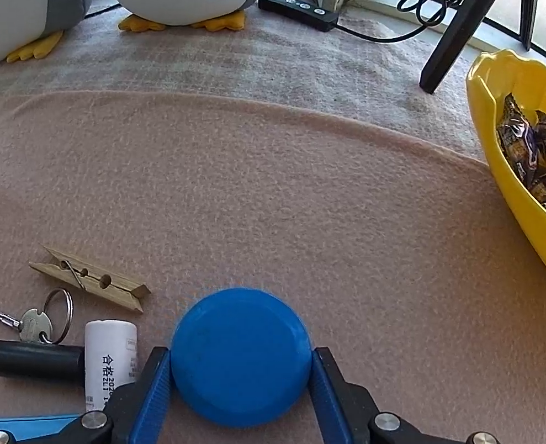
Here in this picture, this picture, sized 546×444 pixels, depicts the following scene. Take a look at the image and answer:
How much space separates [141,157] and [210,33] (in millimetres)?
132

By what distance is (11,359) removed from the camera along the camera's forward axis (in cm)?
9.8

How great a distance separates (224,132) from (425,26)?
0.573ft

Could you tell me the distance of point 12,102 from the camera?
0.628 feet

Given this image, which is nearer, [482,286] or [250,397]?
[250,397]

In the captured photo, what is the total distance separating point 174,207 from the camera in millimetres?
152

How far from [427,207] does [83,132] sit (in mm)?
194

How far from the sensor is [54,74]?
20.9 centimetres

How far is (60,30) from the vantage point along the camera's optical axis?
23.0 centimetres

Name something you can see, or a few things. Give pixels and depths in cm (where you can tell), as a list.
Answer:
- black cylinder [33, 359]: 9.9 cm
- round blue lid [239, 355]: 10.5 cm
- blue card [17, 434]
- yellow bowl [531, 215]: 11.6 cm
- wooden clothespin [91, 278]: 12.1 cm
- white tube [108, 359]: 10.0 cm

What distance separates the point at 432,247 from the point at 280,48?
16.9cm

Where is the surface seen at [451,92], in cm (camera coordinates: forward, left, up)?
(22.0, -13.5, 10.1)

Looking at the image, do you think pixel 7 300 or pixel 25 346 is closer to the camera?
pixel 25 346

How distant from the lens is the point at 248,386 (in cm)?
10.2

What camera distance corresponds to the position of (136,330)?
0.378ft

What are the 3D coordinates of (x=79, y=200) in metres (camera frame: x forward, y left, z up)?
(0.151, 0.095, 0.013)

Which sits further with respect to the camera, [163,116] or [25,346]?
[163,116]

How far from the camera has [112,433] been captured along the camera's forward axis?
6.3 centimetres
